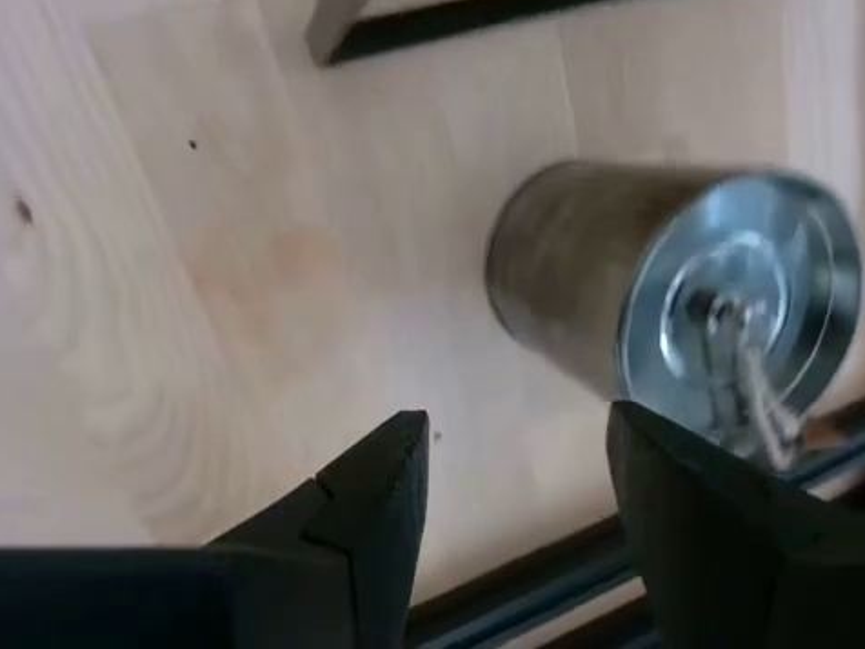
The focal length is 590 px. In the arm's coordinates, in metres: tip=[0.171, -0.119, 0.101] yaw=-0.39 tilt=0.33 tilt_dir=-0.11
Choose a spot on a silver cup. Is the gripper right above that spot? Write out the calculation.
Silver cup: at (667, 293)
Going straight down, the gripper lands at: (396, 299)
Gap right in the picture ≈ 0.053 m
Gap up in the picture ≈ 0.015 m
Picture right, in the arm's axes = (cos(yaw), sin(yaw)) = (cos(-0.39), sin(-0.39)) = (0.925, -0.380)
Picture up, in the arm's axes = (-sin(yaw), cos(yaw)) = (0.380, 0.925)
Move = gap right × picture right + gap up × picture up = 0.053 × (0.925, -0.380) + 0.015 × (0.380, 0.925) = (0.055, -0.006) m
Target = tip + move = (0.171, -0.119) + (0.055, -0.006) = (0.226, -0.125) m
Length of the move = √(0.055² + (-0.006)²) = 0.055 m
Lined up (within 0.02 m)? 0.055 ≥ 0.02, so no
